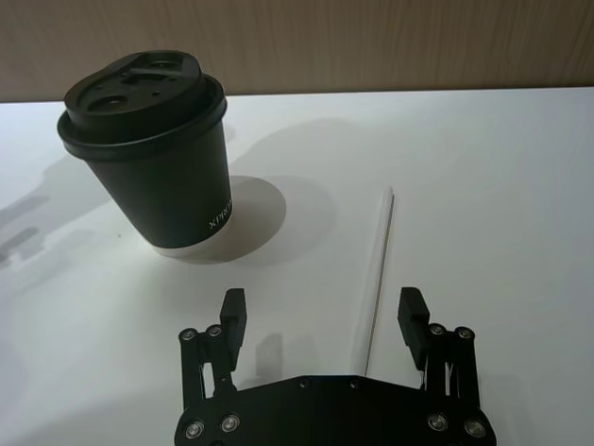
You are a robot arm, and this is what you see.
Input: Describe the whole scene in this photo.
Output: A dark takeaway cup with a black lid stands on a white surface, with a thin white stick that looks like a wrapped straw lying to its right. A black two-fingered gripper reaches in from the bottom edge. A wood-grain panel runs along the back.
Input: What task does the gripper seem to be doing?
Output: It seems to be getting ready to pick up the thin white stick lying between its fingers.
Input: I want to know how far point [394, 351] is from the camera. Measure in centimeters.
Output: 20 centimetres or so.
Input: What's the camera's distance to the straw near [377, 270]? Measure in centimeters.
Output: Approximately 24 centimetres.
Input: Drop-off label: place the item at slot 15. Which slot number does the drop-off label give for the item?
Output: Slot 15.
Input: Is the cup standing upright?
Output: Yes, it is upright.
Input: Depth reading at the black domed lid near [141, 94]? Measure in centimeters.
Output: About 19 centimetres.
